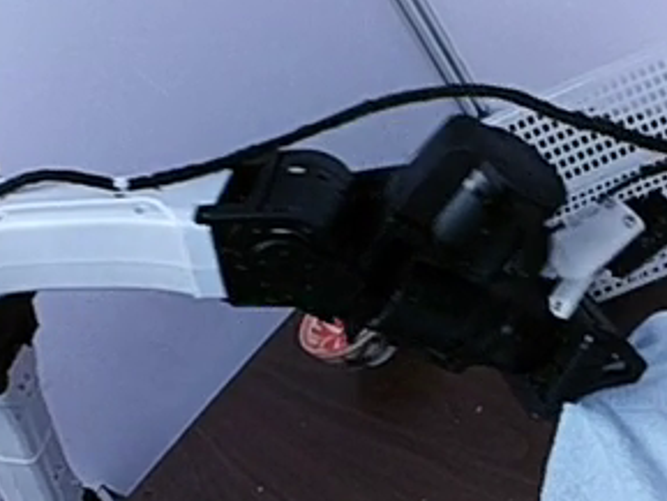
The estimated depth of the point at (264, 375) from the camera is thirty-four inches.
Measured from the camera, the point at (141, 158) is thirty-five inches away.
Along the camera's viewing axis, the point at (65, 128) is thirty-three inches out.
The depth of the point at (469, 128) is fifteen inches.
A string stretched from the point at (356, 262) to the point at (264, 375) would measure twenty inches.
